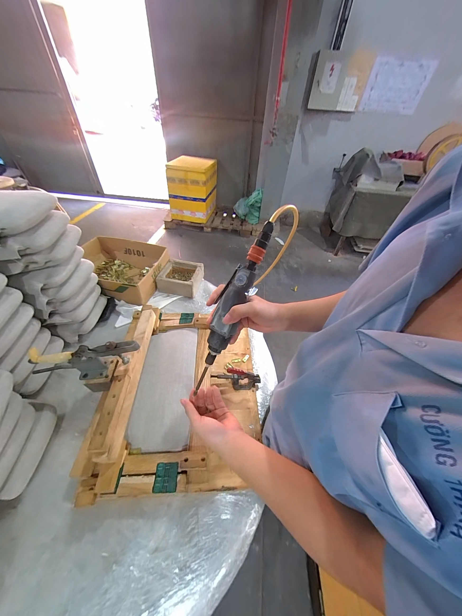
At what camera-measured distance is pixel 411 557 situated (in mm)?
147

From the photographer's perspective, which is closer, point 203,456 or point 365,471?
point 365,471

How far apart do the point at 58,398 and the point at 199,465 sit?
0.471m

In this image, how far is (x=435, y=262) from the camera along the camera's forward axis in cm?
16.3

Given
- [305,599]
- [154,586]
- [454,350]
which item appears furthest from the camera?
[305,599]

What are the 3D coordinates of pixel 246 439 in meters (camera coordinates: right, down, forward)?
(0.029, 0.245, 0.391)

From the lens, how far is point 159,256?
1.025 m

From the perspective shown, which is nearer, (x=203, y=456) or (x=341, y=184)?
(x=203, y=456)

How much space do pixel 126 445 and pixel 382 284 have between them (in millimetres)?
592

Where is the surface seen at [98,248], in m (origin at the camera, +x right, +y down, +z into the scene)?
(-0.674, -0.303, 1.068)

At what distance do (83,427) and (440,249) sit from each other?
0.799 meters

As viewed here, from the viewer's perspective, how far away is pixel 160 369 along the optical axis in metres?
0.607

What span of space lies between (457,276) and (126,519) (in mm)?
682

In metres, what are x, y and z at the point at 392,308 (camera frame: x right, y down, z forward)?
(0.151, 0.001, 0.196)

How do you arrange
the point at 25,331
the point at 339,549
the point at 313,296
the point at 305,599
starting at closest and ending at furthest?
the point at 339,549 < the point at 25,331 < the point at 305,599 < the point at 313,296

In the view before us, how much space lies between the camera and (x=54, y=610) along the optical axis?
14.29 inches

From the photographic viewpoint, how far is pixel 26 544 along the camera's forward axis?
1.349 feet

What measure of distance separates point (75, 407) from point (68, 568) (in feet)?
1.051

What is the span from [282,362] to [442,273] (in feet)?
5.233

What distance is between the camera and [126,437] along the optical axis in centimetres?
50.0

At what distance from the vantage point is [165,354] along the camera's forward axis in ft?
2.121

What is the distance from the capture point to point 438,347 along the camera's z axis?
0.148 metres
